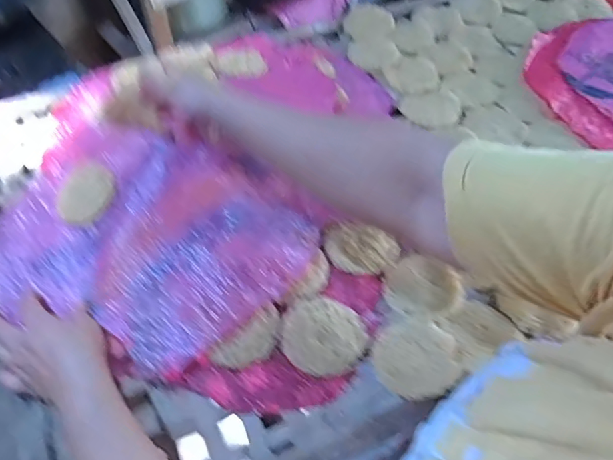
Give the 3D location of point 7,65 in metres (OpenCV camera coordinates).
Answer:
(-0.861, -0.475, 1.320)

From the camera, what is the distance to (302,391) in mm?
435

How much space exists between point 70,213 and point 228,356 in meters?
0.259

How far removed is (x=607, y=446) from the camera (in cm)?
23.0

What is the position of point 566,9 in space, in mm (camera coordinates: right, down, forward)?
(431, -368, 823)

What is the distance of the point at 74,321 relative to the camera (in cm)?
42.7

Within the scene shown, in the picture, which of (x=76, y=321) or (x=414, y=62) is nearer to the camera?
(x=76, y=321)

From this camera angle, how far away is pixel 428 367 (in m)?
0.444

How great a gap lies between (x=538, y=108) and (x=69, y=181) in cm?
61.9

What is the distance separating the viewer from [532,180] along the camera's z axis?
30.1 centimetres

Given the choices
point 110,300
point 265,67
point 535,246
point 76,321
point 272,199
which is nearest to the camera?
point 535,246

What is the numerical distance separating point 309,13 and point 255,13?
20.5 centimetres

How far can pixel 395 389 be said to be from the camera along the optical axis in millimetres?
436

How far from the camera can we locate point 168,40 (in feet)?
4.640

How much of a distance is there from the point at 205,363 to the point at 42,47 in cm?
149.0

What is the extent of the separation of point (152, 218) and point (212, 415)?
0.210 meters

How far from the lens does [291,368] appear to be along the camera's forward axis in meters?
0.445

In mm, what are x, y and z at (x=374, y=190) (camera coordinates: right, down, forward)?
(51, -30, 368)

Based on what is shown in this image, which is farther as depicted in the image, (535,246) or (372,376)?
(372,376)

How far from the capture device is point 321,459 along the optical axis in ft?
1.296

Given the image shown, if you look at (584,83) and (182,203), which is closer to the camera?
(182,203)

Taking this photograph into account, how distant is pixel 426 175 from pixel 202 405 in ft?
0.912

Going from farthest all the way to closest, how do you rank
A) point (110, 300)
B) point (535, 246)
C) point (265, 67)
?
point (265, 67) > point (110, 300) > point (535, 246)
